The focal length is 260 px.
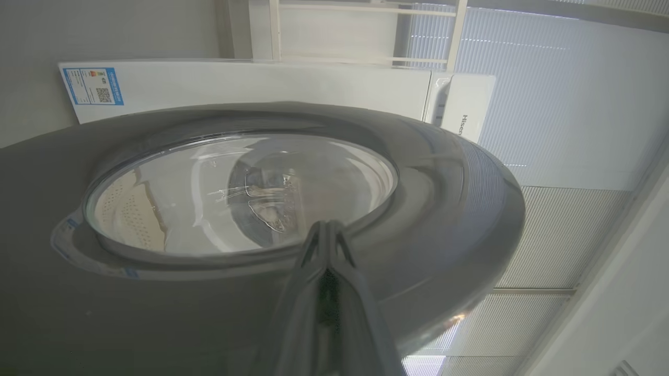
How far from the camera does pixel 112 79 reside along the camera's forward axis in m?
0.458

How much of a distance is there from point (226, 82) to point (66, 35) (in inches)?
12.54

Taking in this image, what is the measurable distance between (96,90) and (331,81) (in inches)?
17.87

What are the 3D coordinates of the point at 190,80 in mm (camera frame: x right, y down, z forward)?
(-254, -180, 445)

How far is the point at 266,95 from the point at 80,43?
0.385m

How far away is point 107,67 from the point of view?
449mm

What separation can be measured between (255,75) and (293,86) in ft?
0.222

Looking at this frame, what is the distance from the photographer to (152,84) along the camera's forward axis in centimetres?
45.5

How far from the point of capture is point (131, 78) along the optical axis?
17.85 inches

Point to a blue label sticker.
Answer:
(92, 86)

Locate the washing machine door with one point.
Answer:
[234, 192]

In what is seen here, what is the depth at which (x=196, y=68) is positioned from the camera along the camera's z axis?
1.424 feet

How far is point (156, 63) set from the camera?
0.435 m

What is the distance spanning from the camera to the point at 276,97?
444 mm

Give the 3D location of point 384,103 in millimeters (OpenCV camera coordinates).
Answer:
(86, -133, 432)

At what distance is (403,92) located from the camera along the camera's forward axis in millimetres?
425
